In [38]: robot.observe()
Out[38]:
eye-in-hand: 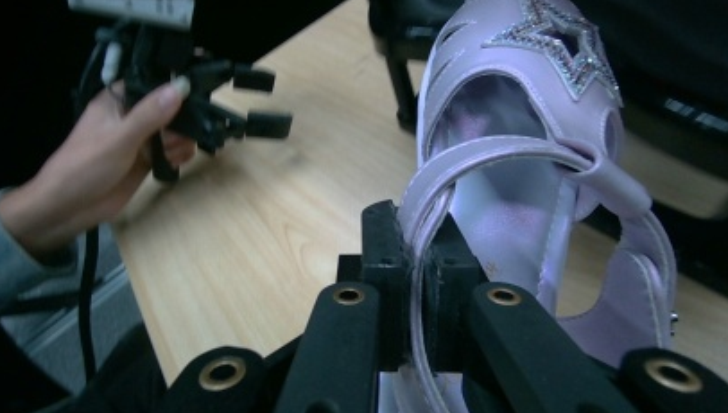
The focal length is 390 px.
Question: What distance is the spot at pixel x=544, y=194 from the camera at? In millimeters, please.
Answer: 116 mm

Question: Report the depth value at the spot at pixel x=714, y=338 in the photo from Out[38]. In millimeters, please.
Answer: 179 mm

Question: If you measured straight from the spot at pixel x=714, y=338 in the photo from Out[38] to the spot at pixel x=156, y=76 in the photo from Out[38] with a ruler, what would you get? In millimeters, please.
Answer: 393 mm

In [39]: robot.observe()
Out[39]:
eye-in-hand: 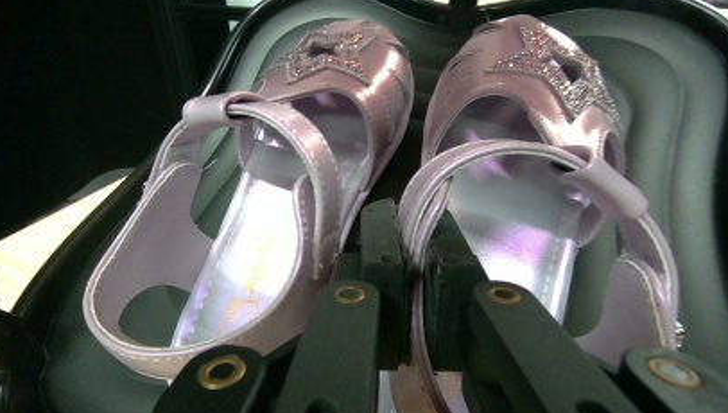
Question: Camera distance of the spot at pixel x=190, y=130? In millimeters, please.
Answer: 102 mm

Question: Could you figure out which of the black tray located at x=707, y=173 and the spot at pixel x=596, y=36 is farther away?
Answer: the spot at pixel x=596, y=36

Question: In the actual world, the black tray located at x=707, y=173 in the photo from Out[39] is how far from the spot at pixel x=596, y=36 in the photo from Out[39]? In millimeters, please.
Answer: 87 mm

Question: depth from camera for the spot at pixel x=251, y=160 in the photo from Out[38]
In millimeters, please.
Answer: 384 mm

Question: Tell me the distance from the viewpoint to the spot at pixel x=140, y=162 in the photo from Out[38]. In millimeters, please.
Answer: 345 mm

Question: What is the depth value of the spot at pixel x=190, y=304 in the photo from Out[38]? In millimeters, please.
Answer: 291 mm

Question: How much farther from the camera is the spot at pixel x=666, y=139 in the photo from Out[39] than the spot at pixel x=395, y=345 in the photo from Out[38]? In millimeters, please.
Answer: 92 mm

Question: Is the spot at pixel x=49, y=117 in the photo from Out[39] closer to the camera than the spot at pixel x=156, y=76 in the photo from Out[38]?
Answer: no

